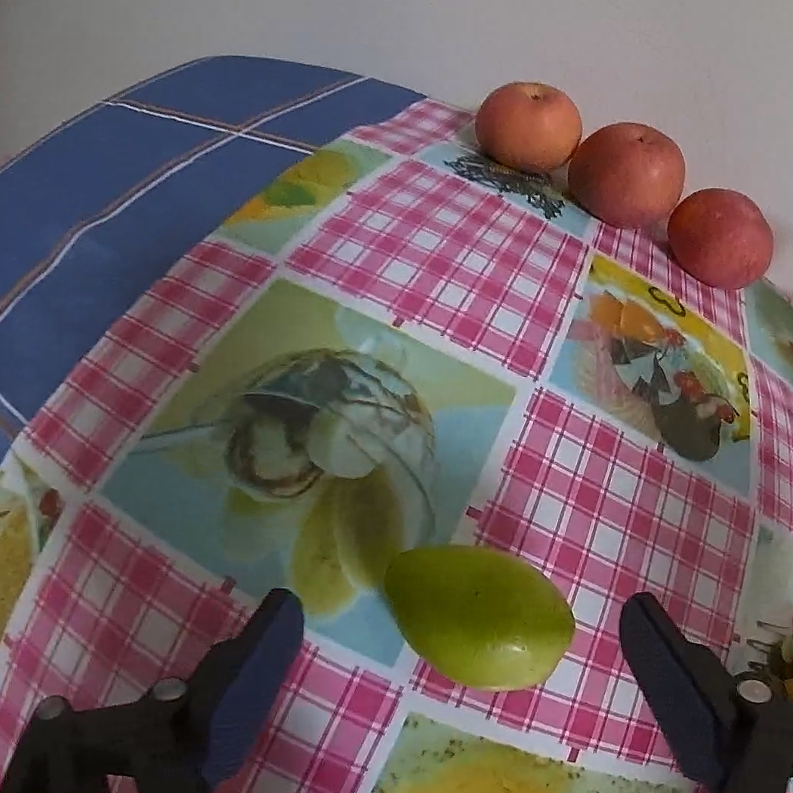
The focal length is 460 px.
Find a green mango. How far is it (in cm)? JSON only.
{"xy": [480, 614], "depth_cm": 10.7}
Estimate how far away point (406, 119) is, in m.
0.27
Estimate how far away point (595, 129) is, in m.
0.28
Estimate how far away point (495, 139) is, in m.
0.24
